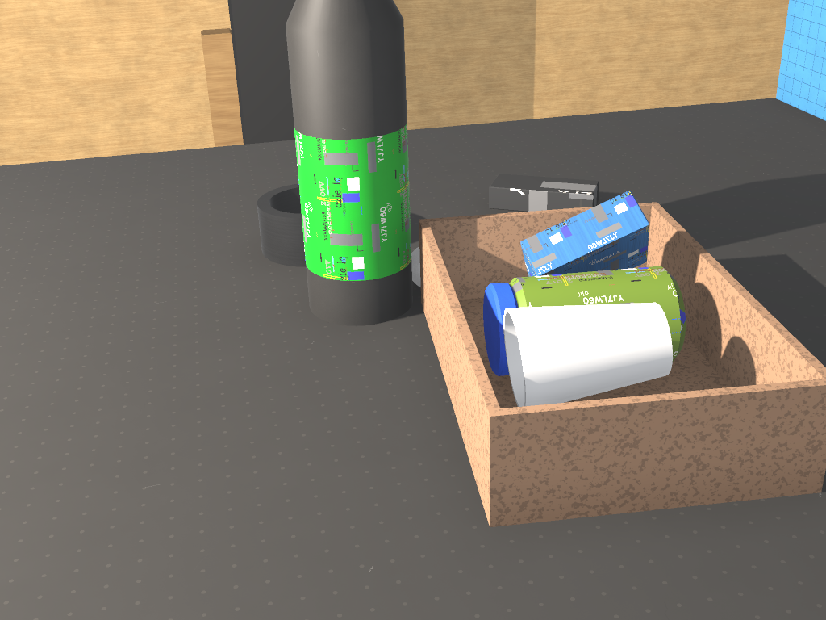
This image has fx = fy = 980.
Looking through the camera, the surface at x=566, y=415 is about 0.535 m away.
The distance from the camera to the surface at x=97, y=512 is 0.585 m.
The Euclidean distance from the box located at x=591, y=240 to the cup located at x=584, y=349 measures 0.119 m.
